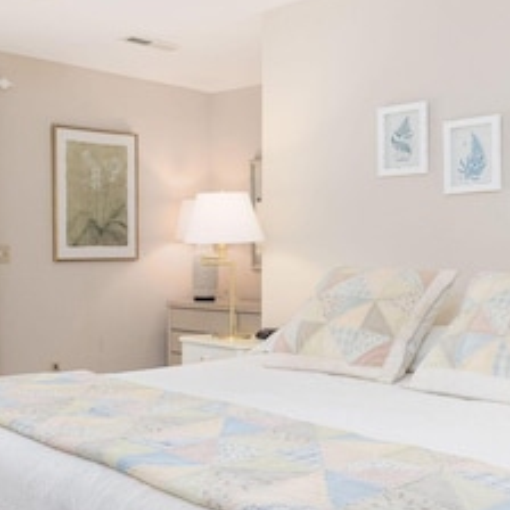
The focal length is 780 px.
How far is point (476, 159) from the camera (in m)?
3.277
